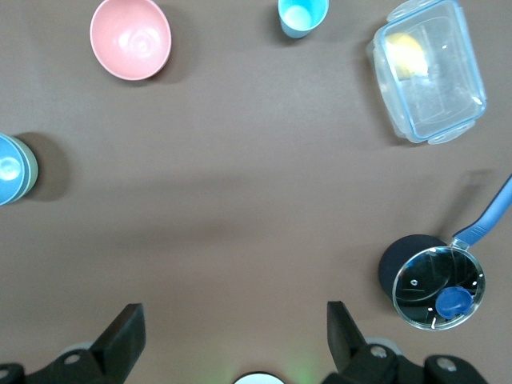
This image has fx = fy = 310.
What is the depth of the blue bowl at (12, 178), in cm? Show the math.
True size ≈ 10.3 cm
Endpoints: (12, 143), (12, 200)
Apparent size = 200 - 143 = 57 px
Depth = focal length · true size / apparent size = 310 · 10.3 / 57 = 56.0 cm
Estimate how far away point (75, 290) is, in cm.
66.7
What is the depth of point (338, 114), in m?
0.587
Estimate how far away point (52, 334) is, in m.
0.689
